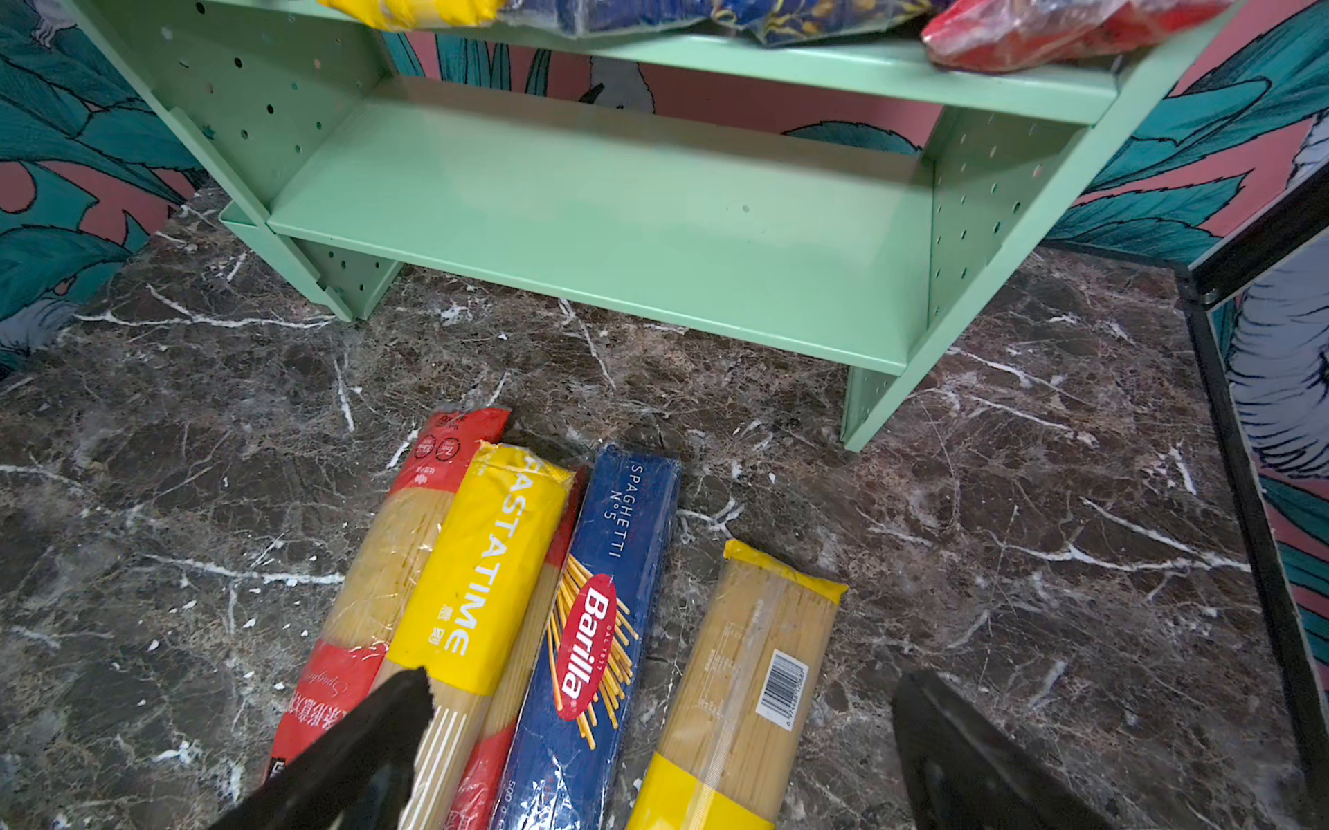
Shifting the red pack at (990, 36) onto where the blue Barilla pack at (583, 681) is means going, along the camera's axes, 14.2 centimetres left, 25.4 centimetres down and 15.9 centimetres forward.
Going from the blue Barilla pack at (583, 681) to the yellow PASTATIME bag at (454, 638) in camera left/right, up/down and forward/back terms: 7.7 centimetres left, 2.9 centimetres up and 0.8 centimetres back.
